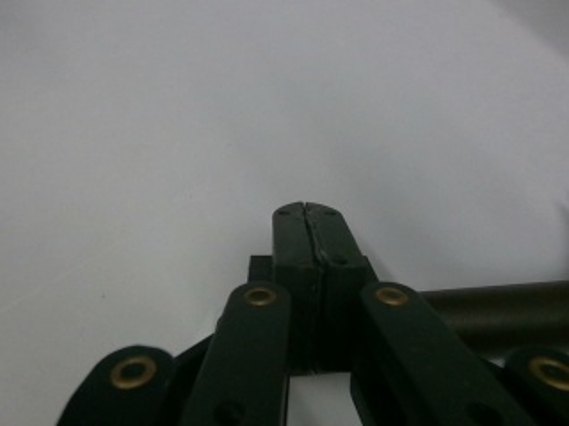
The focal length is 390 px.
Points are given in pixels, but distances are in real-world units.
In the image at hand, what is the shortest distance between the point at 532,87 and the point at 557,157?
0.094 feet

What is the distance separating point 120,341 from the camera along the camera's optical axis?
115mm

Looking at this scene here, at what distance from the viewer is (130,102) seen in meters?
0.147

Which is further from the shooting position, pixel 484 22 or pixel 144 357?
pixel 484 22

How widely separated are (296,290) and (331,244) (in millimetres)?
13

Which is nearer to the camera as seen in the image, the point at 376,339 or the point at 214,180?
the point at 376,339

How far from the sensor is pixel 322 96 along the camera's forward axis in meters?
0.145

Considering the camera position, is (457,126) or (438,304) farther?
(457,126)

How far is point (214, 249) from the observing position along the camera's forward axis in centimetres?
12.5

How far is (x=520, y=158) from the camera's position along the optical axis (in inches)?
5.23

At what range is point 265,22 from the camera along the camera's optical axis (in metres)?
0.159

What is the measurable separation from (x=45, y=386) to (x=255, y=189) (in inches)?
3.45

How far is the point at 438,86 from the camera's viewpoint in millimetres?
145

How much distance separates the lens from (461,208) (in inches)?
5.01

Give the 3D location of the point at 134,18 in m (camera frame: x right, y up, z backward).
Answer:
(-0.065, 0.084, -0.163)

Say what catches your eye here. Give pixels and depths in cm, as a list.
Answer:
- handle (518, 311): 8.5 cm

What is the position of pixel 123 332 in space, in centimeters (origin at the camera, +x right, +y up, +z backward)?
(-4.9, -3.7, -11.6)

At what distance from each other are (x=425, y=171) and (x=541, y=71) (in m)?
0.062
